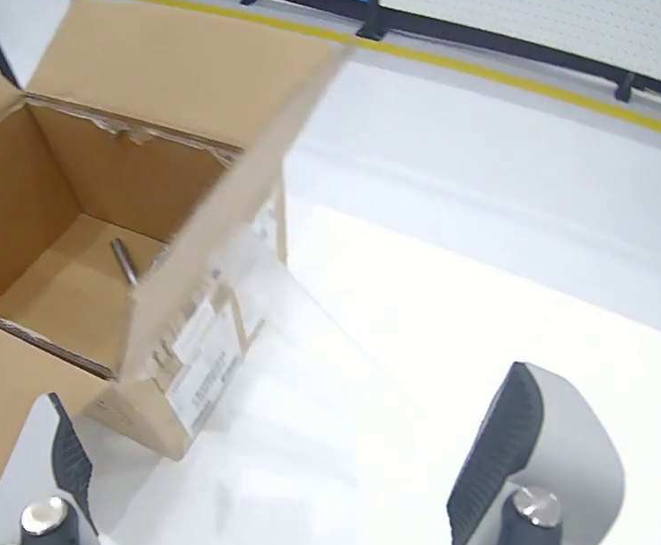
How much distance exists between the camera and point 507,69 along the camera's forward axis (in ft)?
7.270

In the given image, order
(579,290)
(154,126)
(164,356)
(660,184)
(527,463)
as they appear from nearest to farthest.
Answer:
(527,463) < (164,356) < (154,126) < (579,290) < (660,184)

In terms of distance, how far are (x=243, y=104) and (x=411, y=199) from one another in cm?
121.9

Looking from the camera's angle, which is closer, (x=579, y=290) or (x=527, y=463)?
(x=527, y=463)

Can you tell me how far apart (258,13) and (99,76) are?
2.238 metres

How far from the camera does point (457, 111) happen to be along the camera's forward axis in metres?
1.941

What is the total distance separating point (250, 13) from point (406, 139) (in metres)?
1.209

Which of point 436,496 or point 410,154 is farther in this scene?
point 410,154

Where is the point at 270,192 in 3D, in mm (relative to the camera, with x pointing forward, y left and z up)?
(365, 49, 62)

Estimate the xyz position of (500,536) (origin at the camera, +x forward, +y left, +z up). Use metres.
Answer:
(0.066, -0.028, -0.043)

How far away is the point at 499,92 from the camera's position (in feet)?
6.817

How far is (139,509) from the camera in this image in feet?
1.120

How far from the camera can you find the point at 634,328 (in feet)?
1.588

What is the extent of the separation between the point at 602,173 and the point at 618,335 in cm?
151.7

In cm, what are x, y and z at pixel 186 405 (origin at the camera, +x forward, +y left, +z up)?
(35.0, 12.2, -11.4)

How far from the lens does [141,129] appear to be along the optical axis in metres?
0.418

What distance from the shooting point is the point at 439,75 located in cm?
212.7

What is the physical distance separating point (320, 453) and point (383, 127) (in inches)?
65.02

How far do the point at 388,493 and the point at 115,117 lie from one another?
431 millimetres

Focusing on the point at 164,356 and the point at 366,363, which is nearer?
the point at 164,356

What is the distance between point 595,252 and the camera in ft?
4.816

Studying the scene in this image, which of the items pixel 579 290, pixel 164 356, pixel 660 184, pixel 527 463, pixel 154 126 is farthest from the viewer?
pixel 660 184

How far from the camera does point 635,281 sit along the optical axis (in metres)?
1.397
